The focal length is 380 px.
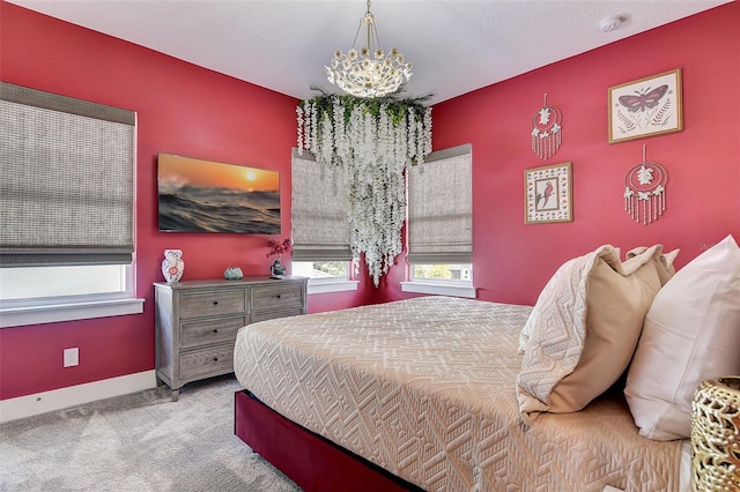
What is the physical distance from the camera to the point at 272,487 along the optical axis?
1777 mm

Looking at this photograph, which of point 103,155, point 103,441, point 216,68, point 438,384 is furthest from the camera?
point 216,68

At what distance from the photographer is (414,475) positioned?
48.9 inches

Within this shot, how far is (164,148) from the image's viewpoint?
3.24m

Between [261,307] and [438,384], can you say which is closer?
[438,384]

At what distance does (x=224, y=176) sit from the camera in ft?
11.6

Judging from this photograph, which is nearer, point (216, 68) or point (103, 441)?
point (103, 441)

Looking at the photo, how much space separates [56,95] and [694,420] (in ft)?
12.2

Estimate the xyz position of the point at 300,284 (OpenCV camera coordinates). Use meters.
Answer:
(-0.66, 0.37, 3.58)

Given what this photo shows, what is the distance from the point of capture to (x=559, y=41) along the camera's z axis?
3.03 metres

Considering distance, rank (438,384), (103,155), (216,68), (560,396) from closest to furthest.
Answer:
(560,396) → (438,384) → (103,155) → (216,68)

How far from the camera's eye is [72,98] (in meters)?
2.75

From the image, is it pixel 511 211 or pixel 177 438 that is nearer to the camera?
pixel 177 438

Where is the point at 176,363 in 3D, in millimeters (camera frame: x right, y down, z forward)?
(-1444, 875, 2830)

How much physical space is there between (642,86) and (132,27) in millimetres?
3883

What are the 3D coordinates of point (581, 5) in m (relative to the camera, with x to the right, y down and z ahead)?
(1.43, -1.64, 2.58)

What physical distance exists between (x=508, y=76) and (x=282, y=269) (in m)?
2.87

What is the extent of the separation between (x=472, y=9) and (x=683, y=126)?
174 centimetres

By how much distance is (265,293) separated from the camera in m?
3.33

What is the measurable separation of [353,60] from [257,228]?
1938 millimetres

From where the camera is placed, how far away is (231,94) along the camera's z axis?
3.65 metres

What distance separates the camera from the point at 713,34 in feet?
8.61

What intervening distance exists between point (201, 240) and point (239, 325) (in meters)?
0.89
